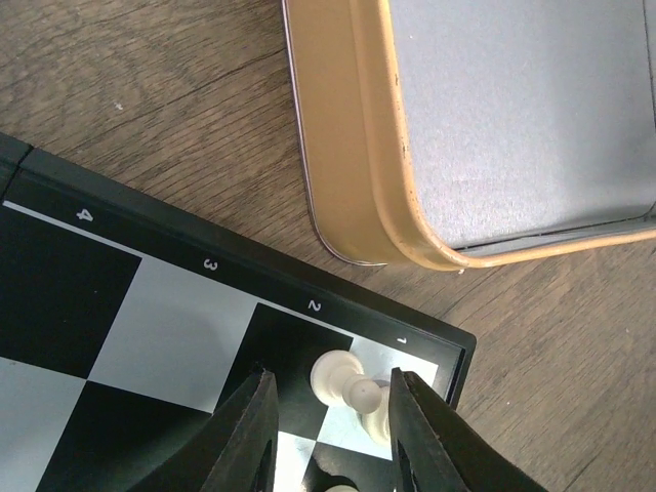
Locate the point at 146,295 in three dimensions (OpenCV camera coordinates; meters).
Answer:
(-0.047, 0.012, 0.100)

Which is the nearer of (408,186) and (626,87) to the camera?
(408,186)

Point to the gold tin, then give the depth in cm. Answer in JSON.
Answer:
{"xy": [354, 144], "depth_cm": 9.7}

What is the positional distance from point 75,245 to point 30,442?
0.150 feet

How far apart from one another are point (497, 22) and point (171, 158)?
0.456 ft

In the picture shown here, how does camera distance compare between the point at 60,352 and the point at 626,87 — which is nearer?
the point at 60,352

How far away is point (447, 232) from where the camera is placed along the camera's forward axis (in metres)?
0.150

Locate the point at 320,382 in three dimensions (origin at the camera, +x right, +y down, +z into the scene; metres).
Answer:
(-0.003, 0.038, 0.114)

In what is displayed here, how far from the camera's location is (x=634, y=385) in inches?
7.68

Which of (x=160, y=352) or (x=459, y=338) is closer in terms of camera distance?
(x=160, y=352)

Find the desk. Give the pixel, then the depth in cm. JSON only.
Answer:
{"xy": [155, 103], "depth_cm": 11.7}

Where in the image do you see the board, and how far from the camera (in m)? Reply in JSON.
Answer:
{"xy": [165, 323], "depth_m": 0.102}

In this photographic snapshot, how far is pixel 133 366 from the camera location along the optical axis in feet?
0.325

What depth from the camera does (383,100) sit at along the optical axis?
8.3 cm

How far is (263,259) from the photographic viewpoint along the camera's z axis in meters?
0.112

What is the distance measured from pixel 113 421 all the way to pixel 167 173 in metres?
0.068

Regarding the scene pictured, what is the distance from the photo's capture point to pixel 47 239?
9.3cm

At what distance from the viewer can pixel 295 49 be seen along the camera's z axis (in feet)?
0.414

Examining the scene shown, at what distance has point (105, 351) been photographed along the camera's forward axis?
9.7 cm

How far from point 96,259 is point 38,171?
0.079 ft
